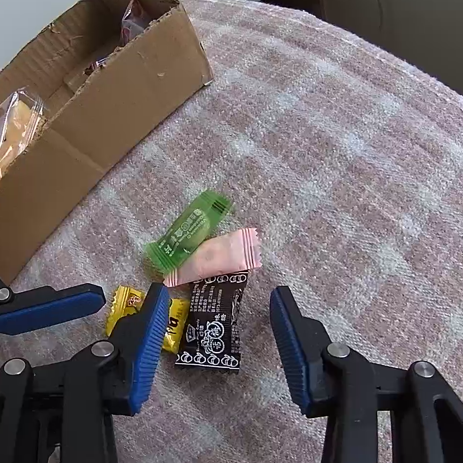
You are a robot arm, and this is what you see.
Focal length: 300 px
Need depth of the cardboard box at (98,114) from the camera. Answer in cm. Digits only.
15.1
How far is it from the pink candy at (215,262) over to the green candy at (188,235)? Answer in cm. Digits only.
1.9
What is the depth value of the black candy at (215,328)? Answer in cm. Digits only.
12.2
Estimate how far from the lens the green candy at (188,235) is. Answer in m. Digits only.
0.146
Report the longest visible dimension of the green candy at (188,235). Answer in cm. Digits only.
5.3
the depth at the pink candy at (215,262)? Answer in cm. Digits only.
13.8
